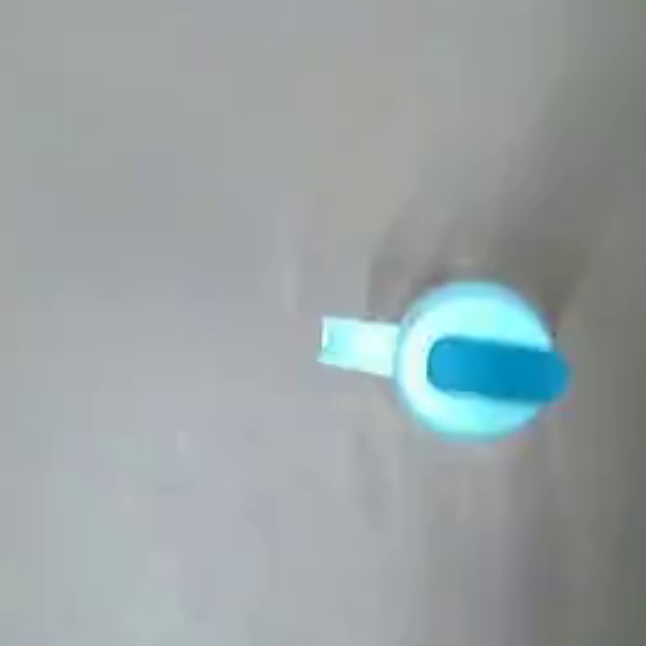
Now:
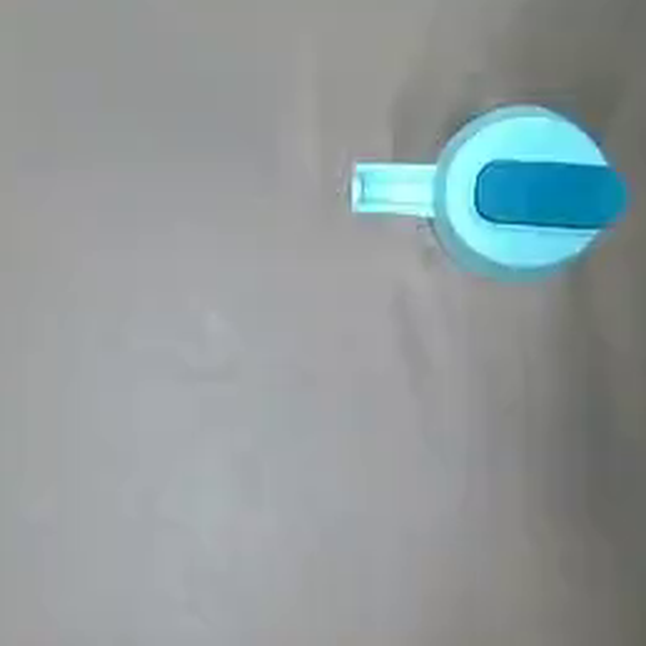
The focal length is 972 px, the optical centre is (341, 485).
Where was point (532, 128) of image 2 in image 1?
[484, 309]
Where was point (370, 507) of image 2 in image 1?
[318, 640]
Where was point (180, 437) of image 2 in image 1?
[139, 558]
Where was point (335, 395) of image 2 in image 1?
[292, 529]
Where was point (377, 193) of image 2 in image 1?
[342, 347]
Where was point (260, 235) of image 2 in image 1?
[233, 374]
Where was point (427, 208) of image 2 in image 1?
[387, 368]
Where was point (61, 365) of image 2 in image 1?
[30, 479]
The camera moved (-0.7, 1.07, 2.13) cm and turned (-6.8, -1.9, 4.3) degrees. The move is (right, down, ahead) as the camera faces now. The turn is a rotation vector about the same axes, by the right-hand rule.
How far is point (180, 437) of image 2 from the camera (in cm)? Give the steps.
In image 1: (139, 558)
Lens distortion: small
With the camera's turn undone = (139, 558) rotated by (6.8, 1.9, -4.3) degrees = (175, 456)
Parallax in y = 456 - 437 = 19 px
Pixels from centre = 456 - 485 = -29 px
Depth = (focal length * move down - pixels from centre * move ahead) / parallax = (972 * 1.07 - (-29) * 2.13) / 19 = (1040.04 - (-61.77)) / 19 = 1101.81 / 19 = 58.0 cm
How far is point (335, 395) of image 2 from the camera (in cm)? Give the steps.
In image 1: (292, 529)
Lens distortion: small
With the camera's turn undone = (292, 529) rotated by (6.8, 1.9, -4.3) degrees = (323, 416)
Parallax in y = 416 - 395 = 21 px
Pixels from centre = 416 - 485 = -69 px
Depth = (focal length * move down - pixels from centre * move ahead) / parallax = (972 * 1.07 - (-69) * 2.13) / 21 = (1040.04 - (-146.97)) / 21 = 1187.01 / 21 = 56.5 cm
